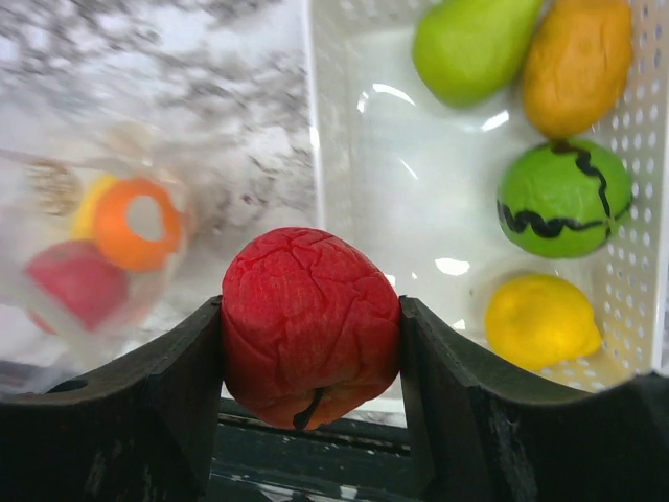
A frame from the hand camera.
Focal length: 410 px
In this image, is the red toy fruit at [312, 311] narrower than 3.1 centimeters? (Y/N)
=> N
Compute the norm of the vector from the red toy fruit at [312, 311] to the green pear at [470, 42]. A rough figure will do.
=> About 22 centimeters apart.
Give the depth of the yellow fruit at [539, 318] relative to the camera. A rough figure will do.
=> About 27 centimeters.
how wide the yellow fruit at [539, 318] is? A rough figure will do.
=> I'd say 7 centimeters.
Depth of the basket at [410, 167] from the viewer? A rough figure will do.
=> The depth is 34 centimeters.
